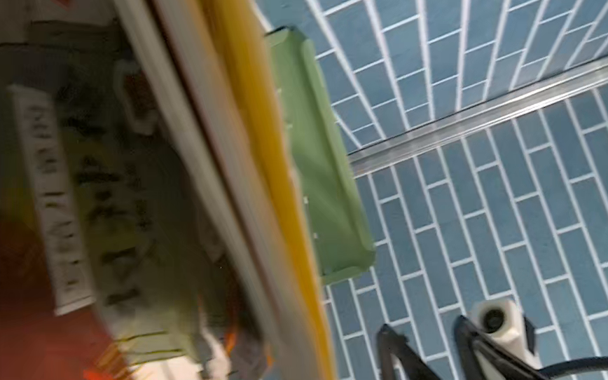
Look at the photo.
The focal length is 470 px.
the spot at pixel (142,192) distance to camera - 16.9 cm
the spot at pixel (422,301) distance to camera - 76.2 cm
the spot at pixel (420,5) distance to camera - 42.1 cm
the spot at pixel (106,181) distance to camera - 15.1 cm
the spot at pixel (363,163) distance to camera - 80.6 cm
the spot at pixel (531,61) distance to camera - 63.3 cm
